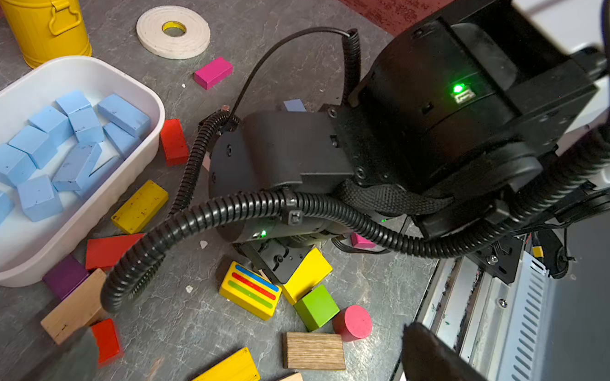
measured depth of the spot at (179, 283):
32 cm
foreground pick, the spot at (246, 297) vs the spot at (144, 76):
the spot at (246, 297)
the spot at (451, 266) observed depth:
45 cm
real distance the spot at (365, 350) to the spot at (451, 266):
17 cm
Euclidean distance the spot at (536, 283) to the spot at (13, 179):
66 cm
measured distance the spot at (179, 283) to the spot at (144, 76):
30 cm
